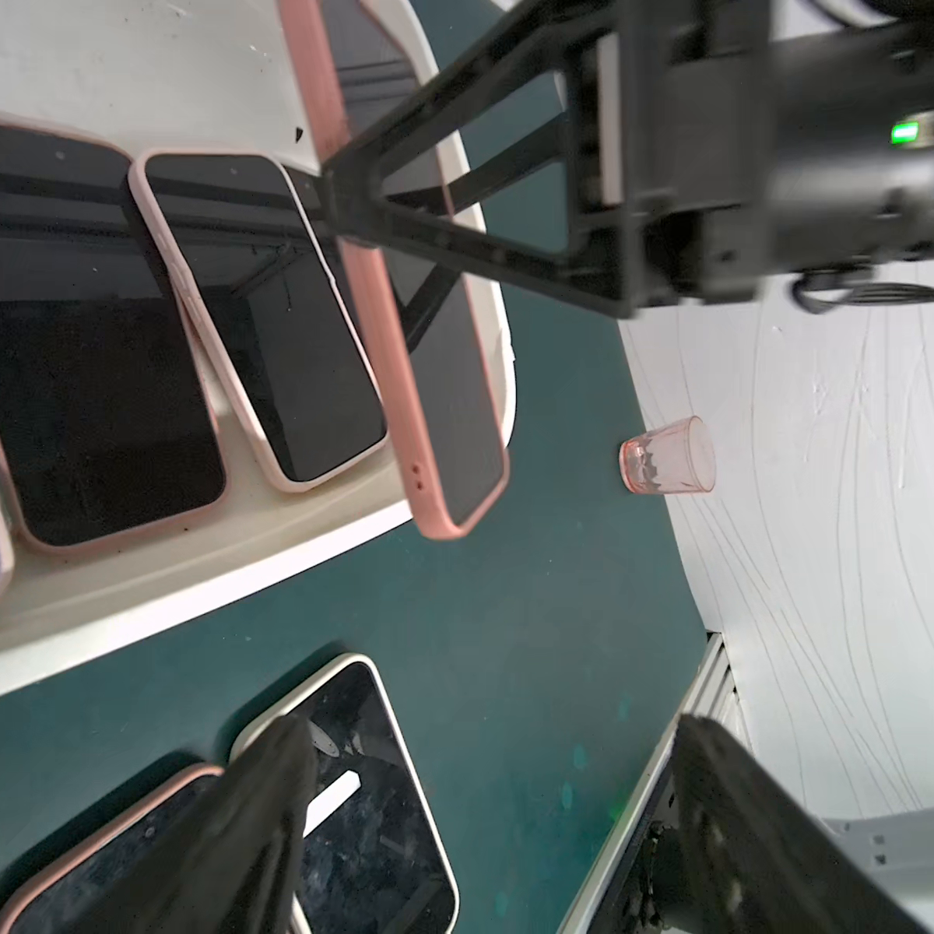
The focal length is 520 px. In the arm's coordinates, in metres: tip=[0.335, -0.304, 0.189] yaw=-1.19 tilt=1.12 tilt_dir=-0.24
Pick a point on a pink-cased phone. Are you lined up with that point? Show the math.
Pink-cased phone: at (371, 264)
Where the gripper would land if lowered straight down: (149, 702)
Offset right in the image ≈ -0.012 m (measured parallel to the ground, though from here the point appears right of the landing spot)
Offset up in the image ≈ 0.112 m
Image right, in the arm's axes = (cos(yaw), sin(yaw)) = (cos(-1.19), sin(-1.19)) = (0.372, -0.928)
Image up, in the arm's axes = (-sin(yaw), cos(yaw)) = (0.928, 0.372)
Move = offset right * image right + offset up * image up = -0.012 * (0.372, -0.928) + 0.112 * (0.928, 0.372) = (0.099, 0.053) m
Goal = tip + move = (0.335, -0.304) + (0.099, 0.053) = (0.434, -0.251) m
Length of the move = sqrt(0.099^2 + 0.053^2) = 0.112 m
Lined up (within 0.02 m)? 0.112 >= 0.02, so no
